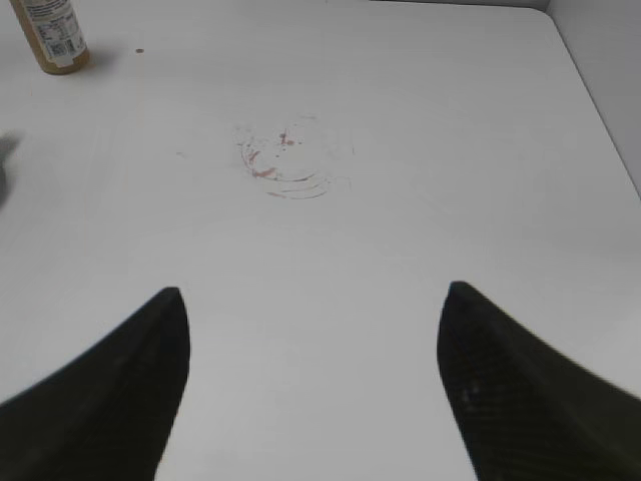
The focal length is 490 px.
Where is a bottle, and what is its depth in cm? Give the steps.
Location: (47, 20)
Endpoints: (29, 41), (77, 20)
Size in the image = √((77 - 29)² + (41 - 20)²) = 52 px
Actual size ≈ 4.9 cm
Depth = focal length × actual size / size in the image = 490 × 4.9 / 52 = 46.2 cm
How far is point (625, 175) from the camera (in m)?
0.442
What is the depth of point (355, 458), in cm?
28.9
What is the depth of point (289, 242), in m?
0.384
